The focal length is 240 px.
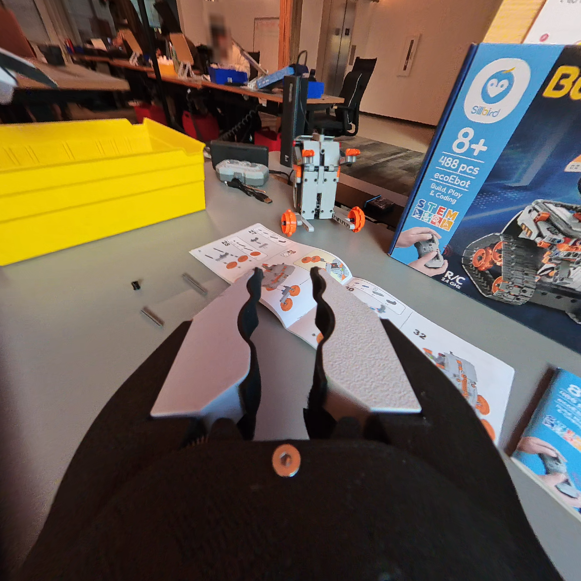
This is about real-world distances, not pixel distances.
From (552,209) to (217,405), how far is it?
31.6 cm

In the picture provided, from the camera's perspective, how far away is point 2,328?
22.4 centimetres

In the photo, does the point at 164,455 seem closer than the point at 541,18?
Yes

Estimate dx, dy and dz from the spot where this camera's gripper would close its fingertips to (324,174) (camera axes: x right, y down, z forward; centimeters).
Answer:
(5.4, -16.7, 22.4)

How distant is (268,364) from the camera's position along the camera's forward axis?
0.717 feet

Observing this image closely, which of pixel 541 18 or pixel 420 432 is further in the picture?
pixel 541 18

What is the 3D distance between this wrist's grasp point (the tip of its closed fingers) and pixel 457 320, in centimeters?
23.1

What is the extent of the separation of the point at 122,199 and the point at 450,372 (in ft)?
1.430

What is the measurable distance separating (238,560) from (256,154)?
2.029 ft

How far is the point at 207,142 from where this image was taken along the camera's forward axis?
10.639ft

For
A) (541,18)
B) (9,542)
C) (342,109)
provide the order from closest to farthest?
(9,542) → (541,18) → (342,109)

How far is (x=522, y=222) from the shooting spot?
0.239 metres

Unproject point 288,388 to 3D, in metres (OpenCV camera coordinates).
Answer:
(-0.002, 0.082, 0.204)

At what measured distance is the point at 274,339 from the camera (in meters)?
0.239

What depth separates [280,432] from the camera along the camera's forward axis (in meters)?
0.179

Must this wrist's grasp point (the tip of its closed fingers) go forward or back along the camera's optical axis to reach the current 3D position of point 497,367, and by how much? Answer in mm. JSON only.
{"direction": "forward", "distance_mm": 80}

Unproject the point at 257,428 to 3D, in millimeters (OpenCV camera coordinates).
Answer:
(-24, 102, 180)

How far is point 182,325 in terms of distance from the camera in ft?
0.300

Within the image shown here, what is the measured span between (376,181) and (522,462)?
308.0 cm

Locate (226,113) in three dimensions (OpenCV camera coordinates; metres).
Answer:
(-0.727, -2.012, 2.768)

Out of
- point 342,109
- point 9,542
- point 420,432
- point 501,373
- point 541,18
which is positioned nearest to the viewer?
point 420,432

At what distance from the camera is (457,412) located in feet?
0.206

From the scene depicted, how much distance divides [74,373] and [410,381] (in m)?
0.250

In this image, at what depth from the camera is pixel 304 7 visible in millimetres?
4678

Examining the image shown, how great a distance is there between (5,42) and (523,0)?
2.845 m

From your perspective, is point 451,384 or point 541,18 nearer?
point 451,384

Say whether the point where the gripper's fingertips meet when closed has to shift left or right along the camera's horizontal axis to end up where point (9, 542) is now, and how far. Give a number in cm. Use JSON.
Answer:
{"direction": "left", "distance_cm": 14.8}
